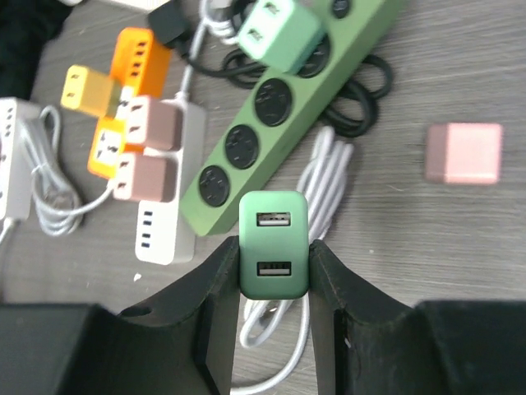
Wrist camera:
**Question:** Suppose each object is pasted where the other one was. Is the pink cube at pixel (464, 153) now to the left or right of the green power strip?
(A) left (B) right
**Answer:** (A)

**Question:** Tap the pink cube at pixel (464, 153) on its right side, camera view. Does the pink cube at pixel (464, 153) end up closer or farther, relative to the dark green two-port USB plug at pixel (273, 244)?
(A) closer (B) farther
**Answer:** (A)

**Question:** If y counts upward from the bottom of the image, does min(y of the green power strip, y of the light green plug at pixel (279, 33)) equal the y of the green power strip?
(A) no (B) yes
**Answer:** (B)

**Question:** If a gradient fades the image to black at its bottom edge, which of the pink cube at pixel (464, 153) or the dark green two-port USB plug at pixel (273, 244) would be dimmed more?
(A) the dark green two-port USB plug (B) the pink cube
**Answer:** (A)

**Question:** Suppose a cable pulls the green power strip and the dark green two-port USB plug at pixel (273, 244) toward the lens at the same speed. Does the dark green two-port USB plug at pixel (273, 244) arrive first?
(A) yes (B) no
**Answer:** (A)

